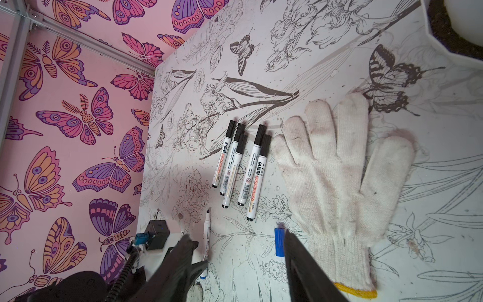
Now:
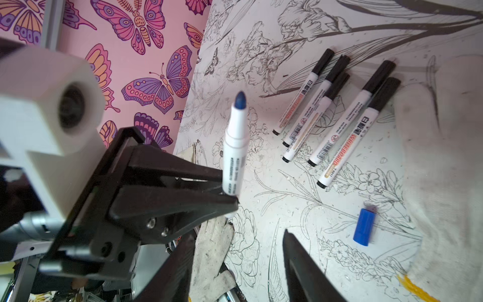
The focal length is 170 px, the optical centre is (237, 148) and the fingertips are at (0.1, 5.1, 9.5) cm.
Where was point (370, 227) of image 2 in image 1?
[281, 240]
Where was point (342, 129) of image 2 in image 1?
[250, 173]
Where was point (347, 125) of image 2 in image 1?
[252, 169]
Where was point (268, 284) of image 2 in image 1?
out of view
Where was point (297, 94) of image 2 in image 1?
[221, 153]
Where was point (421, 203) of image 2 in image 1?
[298, 211]
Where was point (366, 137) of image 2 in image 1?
[266, 174]
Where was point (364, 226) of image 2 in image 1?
[278, 241]
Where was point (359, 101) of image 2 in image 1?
[254, 152]
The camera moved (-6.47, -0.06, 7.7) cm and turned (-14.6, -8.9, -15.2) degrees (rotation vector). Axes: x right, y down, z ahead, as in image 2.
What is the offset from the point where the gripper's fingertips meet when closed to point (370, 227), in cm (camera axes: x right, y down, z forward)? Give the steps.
Match in image 1: (281, 240)
Lens distortion: small
Without the rotation = (281, 240) rotated by (14.6, 8.9, 15.2) degrees = (285, 203)
Disparity in x = 285 - 370 = -85 px
Pixels from centre = 285 - 237 = 48 px
Depth = (focal length * move right - pixels from centre * move ahead) / disparity = (170 * (-6.47) - 48 * 7.7) / (-85) = (-1099.9 - 369.6) / (-85) = -1469.5 / (-85) = 17.3 cm
Right of the camera: about 13.6 cm
Down from the camera: about 7.5 cm
From the fingertips = (right, down, depth) - fingertips = (13.6, 7.5, 17.3) - (0.1, 5.1, 9.5) = (13.5, 2.4, 7.8) cm
Would the fingertips close on that exact spot? no
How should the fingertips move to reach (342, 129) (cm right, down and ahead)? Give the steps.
Match in image 1: (250, 173)
Lens distortion: small
Without the rotation = (250, 173) rotated by (14.6, 8.9, 15.2) degrees = (275, 136)
Disparity in x = 275 - 342 = -67 px
Pixels from centre = 275 - 237 = 38 px
Depth = (focal length * move right - pixels from centre * move ahead) / disparity = (170 * (-6.47) - 38 * 7.7) / (-67) = (-1099.9 - 292.6) / (-67) = -1392.5 / (-67) = 20.8 cm
Right of the camera: about 12.9 cm
Down from the camera: about -2.1 cm
From the fingertips = (right, down, depth) - fingertips = (12.9, -2.1, 20.8) - (0.1, 5.1, 9.5) = (12.8, -7.2, 11.3) cm
Would the fingertips close on that exact spot? no
